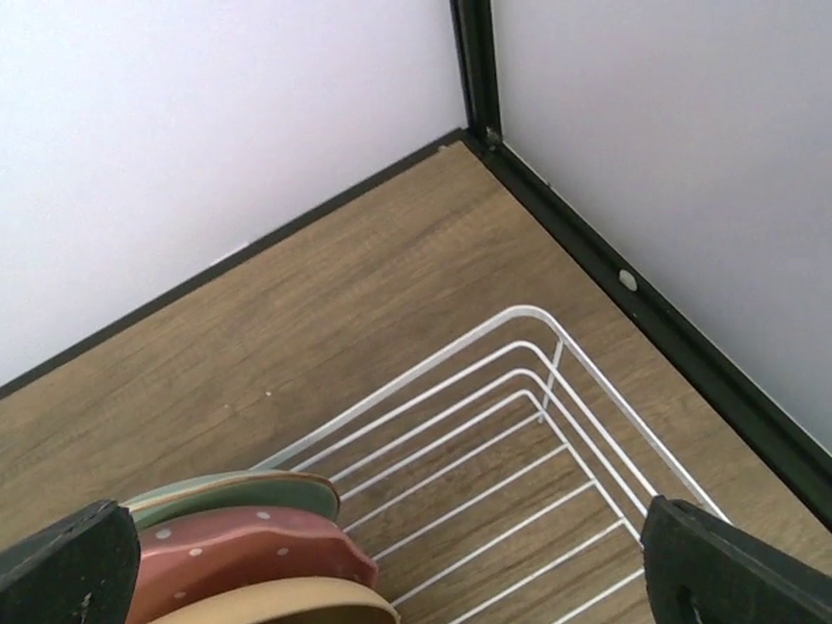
how to center the jaws on the pink plate at (200, 555)? left or right, up or down, how much
Answer in millimeters. Return JSON. Count right and up as positive.
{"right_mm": -86, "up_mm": -126}

In the direction the gripper is pointing, how far off is the pink plate at (200, 555) (millimeters)? Return JSON.
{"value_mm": 112}

What translation, sideways and vertical only, points the jaws at the brown-rimmed petal-patterned plate at (318, 605) (millimeters)? Return JSON. Count right and up as positive.
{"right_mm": -31, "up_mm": -143}

What is the forward (approach-axis) distance from the jaw tips to the brown-rimmed petal-patterned plate at (318, 605) (millimeters)? Return JSON.
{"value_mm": 100}

